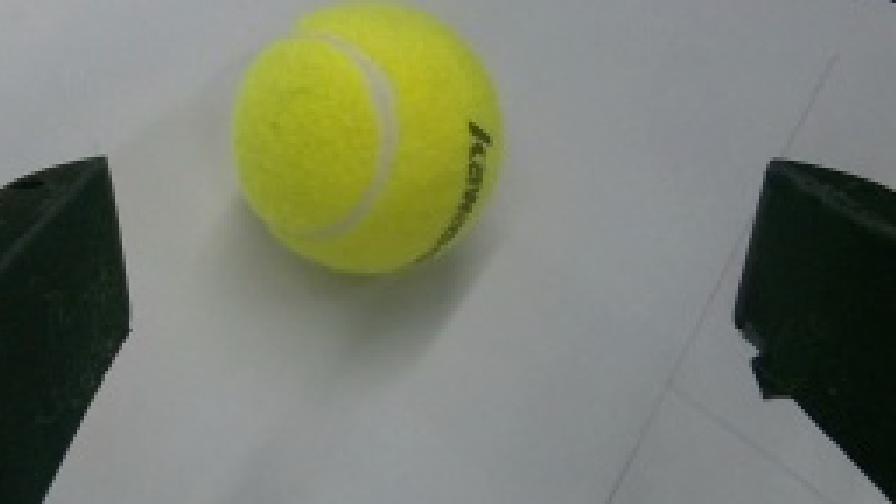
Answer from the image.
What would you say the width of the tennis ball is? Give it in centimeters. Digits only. 6.1
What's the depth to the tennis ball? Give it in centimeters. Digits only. 15.9
